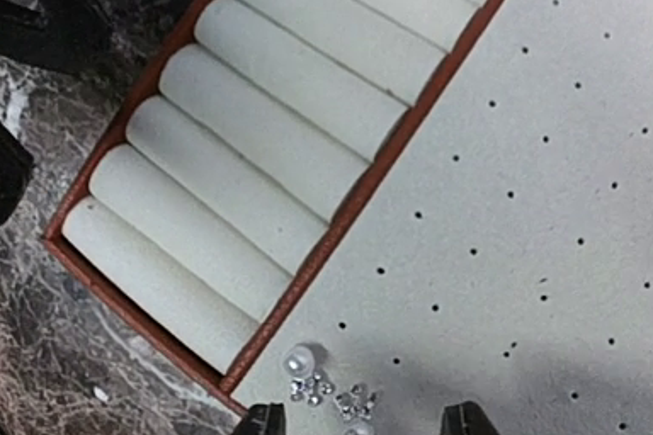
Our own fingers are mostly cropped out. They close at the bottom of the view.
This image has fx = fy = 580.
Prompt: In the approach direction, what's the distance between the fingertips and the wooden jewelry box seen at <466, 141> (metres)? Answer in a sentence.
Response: In the gripper's forward direction, the gap from the tips to the wooden jewelry box seen at <466, 141> measures 0.050 metres.

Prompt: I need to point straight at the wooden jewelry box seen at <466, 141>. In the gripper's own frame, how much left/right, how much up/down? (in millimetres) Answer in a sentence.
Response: To line the gripper up with the wooden jewelry box seen at <466, 141> in its own frame, it should move 22 millimetres right and 32 millimetres up.

